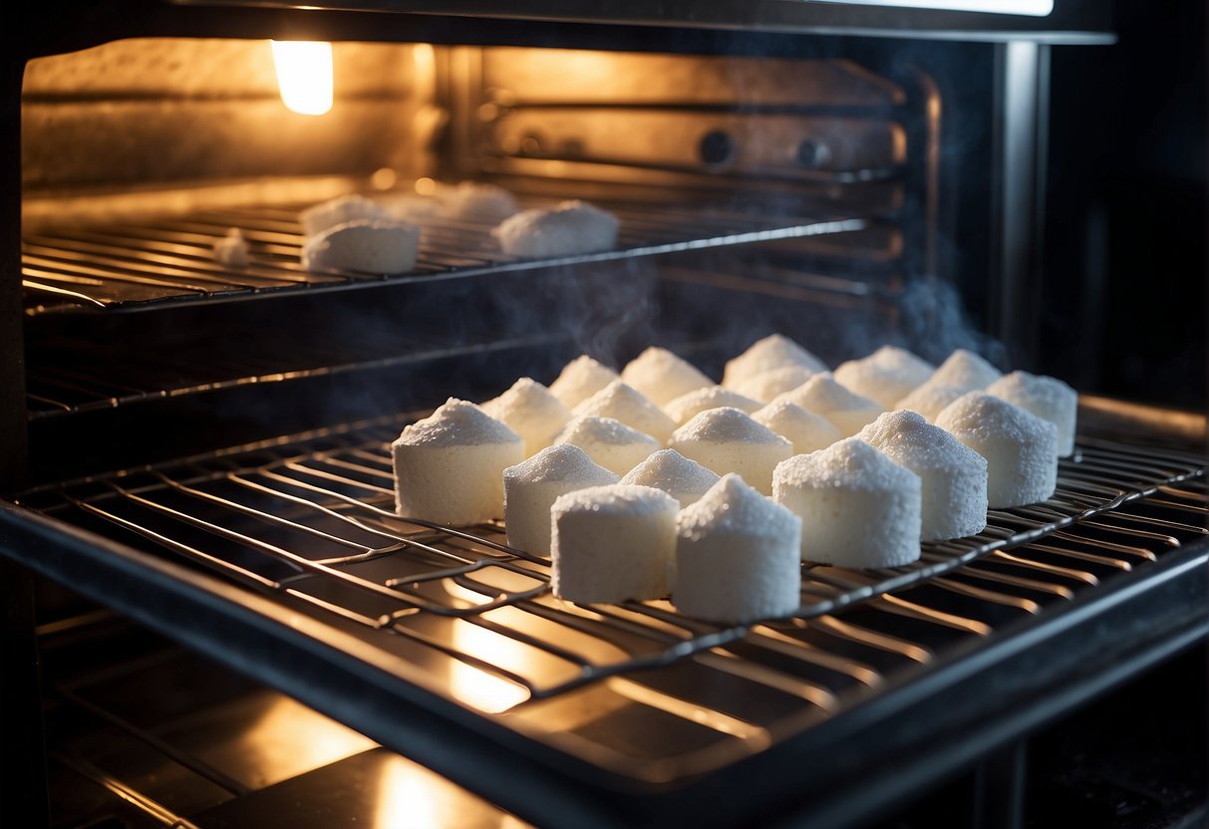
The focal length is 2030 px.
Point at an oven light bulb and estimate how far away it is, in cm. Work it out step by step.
Position in the image: (304, 75)
Edges: (293, 40), (316, 114)
Size in pixels = sqrt((316 - 293)**2 + (114 - 40)**2) = 77 px
True size ~ 4.0 cm
Distance from the camera = focal length * true size / size in pixels = 2030 * 4.0 / 77 = 105.5 cm
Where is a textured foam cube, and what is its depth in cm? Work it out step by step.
Position in the image: (737, 556)
Edges: (728, 475), (745, 622)
Size in pixels = sqrt((745 - 728)**2 + (622 - 475)**2) = 148 px
True size ~ 6.0 cm
Distance from the camera = focal length * true size / size in pixels = 2030 * 6.0 / 148 = 82.3 cm
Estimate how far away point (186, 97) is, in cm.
120.7
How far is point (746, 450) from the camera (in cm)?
95.3
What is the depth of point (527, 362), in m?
1.23
